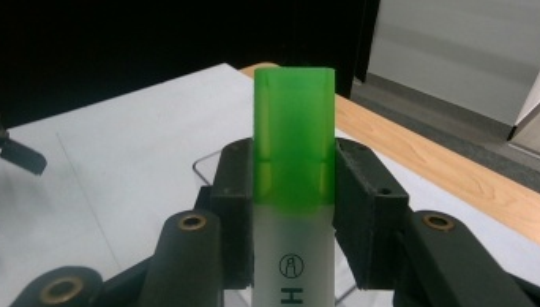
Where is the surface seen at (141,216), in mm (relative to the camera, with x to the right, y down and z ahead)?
(-125, 61, 330)

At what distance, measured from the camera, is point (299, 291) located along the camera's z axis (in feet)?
0.313

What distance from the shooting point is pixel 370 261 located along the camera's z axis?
7.8 centimetres

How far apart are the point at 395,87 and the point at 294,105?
5.886 ft

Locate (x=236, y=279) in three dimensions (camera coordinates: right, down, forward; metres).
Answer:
(-0.008, 0.029, 0.080)

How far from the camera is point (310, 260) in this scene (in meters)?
0.095

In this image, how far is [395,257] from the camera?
7.6 centimetres

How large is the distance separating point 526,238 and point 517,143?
1.372 m

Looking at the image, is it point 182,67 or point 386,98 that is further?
point 386,98

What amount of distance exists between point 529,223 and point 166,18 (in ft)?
3.197

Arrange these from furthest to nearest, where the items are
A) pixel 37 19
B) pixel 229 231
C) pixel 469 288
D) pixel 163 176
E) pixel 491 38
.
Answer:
pixel 491 38 > pixel 37 19 > pixel 163 176 > pixel 229 231 > pixel 469 288

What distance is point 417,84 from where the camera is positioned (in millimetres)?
1649

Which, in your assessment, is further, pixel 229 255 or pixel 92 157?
pixel 92 157

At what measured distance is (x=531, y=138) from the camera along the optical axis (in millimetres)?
1445

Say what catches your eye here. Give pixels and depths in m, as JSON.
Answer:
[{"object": "highlighter", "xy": [292, 197], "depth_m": 0.095}]

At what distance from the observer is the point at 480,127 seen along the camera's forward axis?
150.5cm

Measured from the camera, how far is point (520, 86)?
134.5 cm

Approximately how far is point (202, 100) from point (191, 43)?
66.5 centimetres
